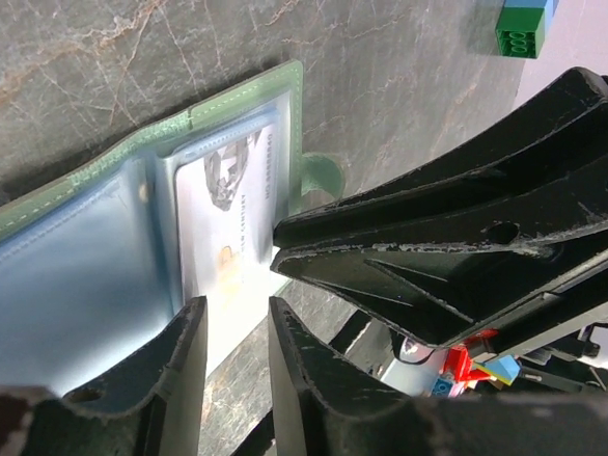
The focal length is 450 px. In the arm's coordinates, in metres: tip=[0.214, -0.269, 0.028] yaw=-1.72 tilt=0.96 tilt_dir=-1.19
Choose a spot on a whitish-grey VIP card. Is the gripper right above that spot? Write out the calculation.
Whitish-grey VIP card: pixel (224, 184)
Spot straight below the gripper: (206, 292)
Gap right in the picture: about 0.008 m
Gap up in the picture: about 0.038 m
Picture right, in the arm's axes = (cos(yaw), sin(yaw)) = (cos(-1.72), sin(-1.72)) = (-0.149, -0.989)
Picture up, in the arm's axes = (-sin(yaw), cos(yaw)) = (0.989, -0.149)
Move = gap right * picture right + gap up * picture up = 0.008 * (-0.149, -0.989) + 0.038 * (0.989, -0.149) = (0.036, -0.014) m
Target = tip + move = (0.214, -0.269) + (0.036, -0.014) = (0.250, -0.283) m
Distance to move = sqrt(0.036^2 + (-0.014)^2) = 0.039 m
Lined up (within 0.02 m)? 0.039 >= 0.02, so no
